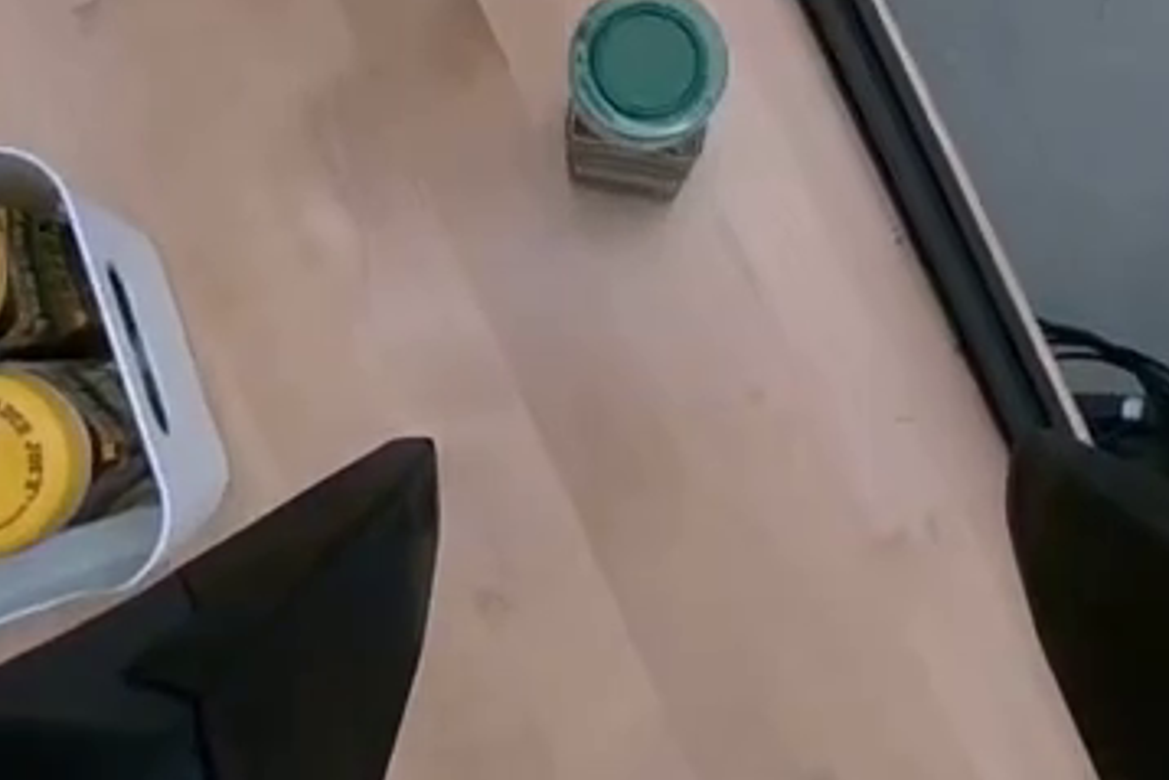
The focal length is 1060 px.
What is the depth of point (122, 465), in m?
0.31
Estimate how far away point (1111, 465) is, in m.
0.10
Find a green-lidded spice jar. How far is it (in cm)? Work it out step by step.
Location: (648, 47)
Endpoints: (573, 85), (719, 95)
Size in pixels = √((719 - 573)² + (95 - 85)²) = 146 px
Real size ≈ 4.1 cm
Depth = focal length × real size / size in pixels = 1060 × 4.1 / 146 = 29.8 cm
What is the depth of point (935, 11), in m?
1.25
